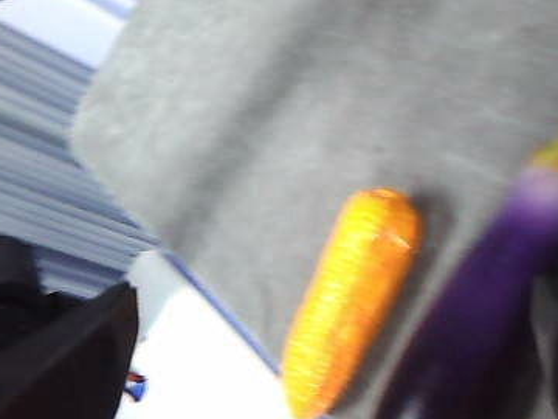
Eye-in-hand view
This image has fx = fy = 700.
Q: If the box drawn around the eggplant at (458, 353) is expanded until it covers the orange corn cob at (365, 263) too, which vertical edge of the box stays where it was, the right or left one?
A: right
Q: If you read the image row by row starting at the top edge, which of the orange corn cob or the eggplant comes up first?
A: the orange corn cob
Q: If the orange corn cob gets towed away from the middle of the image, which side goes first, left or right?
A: right
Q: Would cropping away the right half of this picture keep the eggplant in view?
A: no
